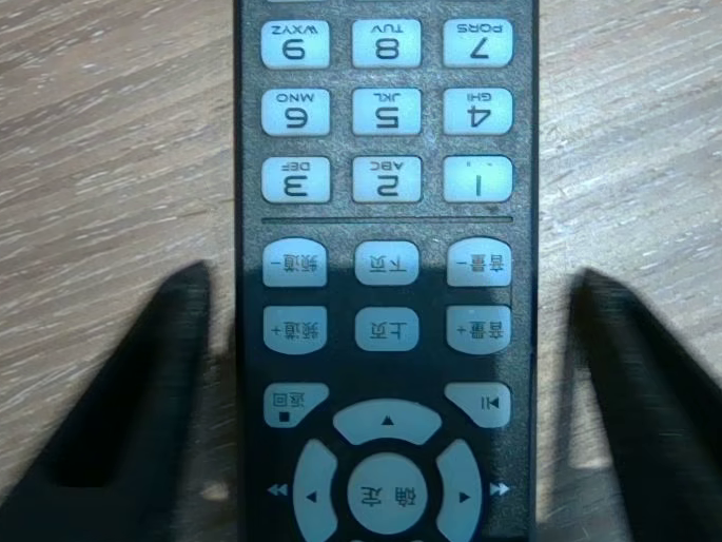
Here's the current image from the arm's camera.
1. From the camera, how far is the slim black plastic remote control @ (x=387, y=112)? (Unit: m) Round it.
0.09 meters
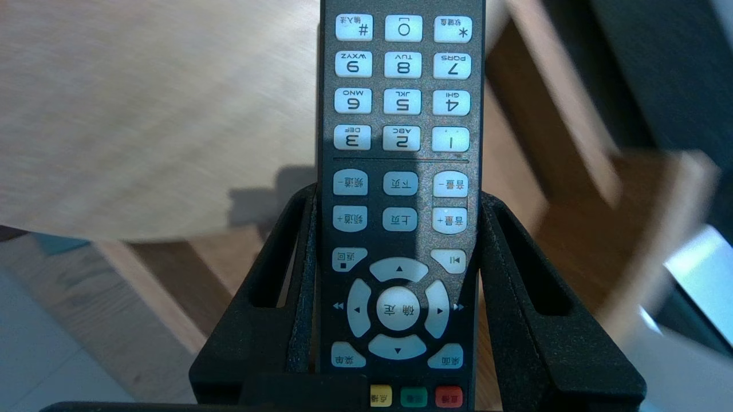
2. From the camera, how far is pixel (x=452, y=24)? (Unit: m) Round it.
0.08 meters
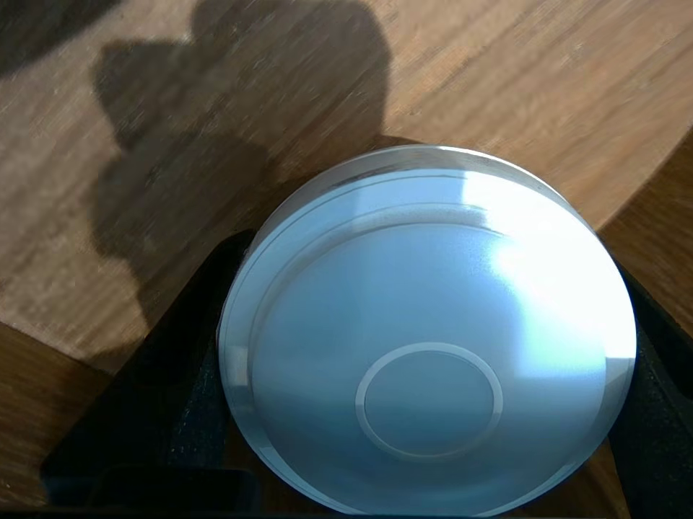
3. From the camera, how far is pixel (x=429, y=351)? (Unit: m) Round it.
0.08 meters
